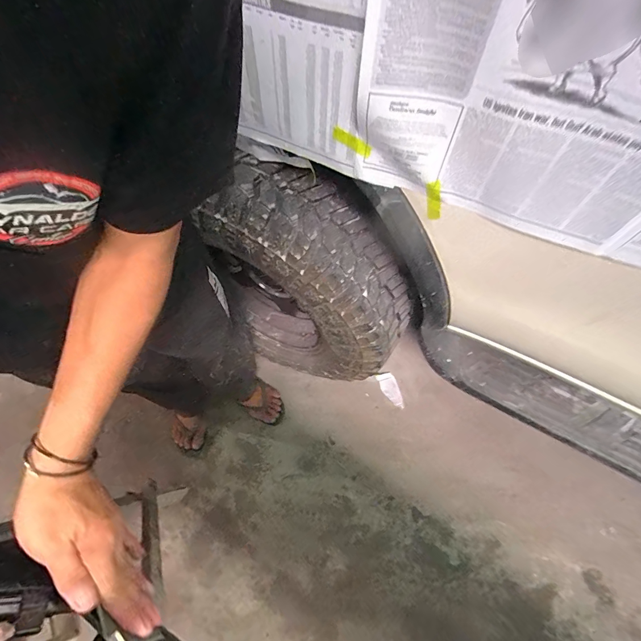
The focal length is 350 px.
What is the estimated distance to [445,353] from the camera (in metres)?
0.821

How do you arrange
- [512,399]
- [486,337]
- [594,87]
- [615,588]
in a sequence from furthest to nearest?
[615,588] > [512,399] > [486,337] > [594,87]

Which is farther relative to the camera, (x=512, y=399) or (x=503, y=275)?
(x=512, y=399)

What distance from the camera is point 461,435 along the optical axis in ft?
3.669

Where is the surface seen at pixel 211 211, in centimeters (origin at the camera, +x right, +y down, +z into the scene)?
(-20.3, -20.3, 64.7)

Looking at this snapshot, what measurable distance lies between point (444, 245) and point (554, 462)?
884 mm

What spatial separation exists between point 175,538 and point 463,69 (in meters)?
1.290

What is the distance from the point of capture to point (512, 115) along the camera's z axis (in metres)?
0.315

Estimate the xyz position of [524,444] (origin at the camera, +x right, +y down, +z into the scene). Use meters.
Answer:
(0.619, 0.377, 1.059)

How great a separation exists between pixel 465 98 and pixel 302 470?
3.574 feet

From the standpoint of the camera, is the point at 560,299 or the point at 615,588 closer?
the point at 560,299

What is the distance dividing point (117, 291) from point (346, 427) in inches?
39.13

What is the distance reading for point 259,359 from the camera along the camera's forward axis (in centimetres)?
128.9

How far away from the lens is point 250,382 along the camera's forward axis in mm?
1160

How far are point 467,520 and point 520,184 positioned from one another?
1.009 m

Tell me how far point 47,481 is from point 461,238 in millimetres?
544

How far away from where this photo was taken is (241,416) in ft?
3.970

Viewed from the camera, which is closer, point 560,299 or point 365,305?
point 560,299

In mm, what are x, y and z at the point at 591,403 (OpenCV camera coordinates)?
(570, 174, 733)

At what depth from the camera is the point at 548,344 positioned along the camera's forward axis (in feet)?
1.888

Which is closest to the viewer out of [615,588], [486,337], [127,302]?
[127,302]

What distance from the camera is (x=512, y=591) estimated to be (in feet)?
3.041

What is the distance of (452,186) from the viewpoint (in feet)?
1.366
